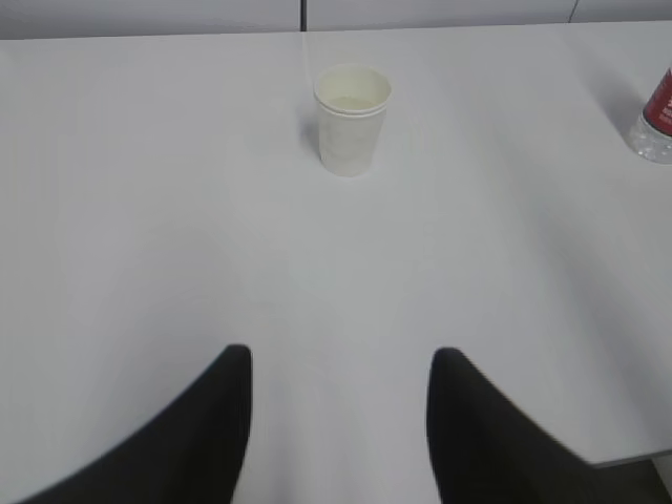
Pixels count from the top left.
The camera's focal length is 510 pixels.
Input: If the bottle at pixel 649,137 and the cup were accidentally swapped, on which side of the cup would the bottle at pixel 649,137 then be, left or right?
Output: Left
Input: Which side of the cup is the inner side, facing the bottle at pixel 649,137, in the image, right or left?
Output: Right
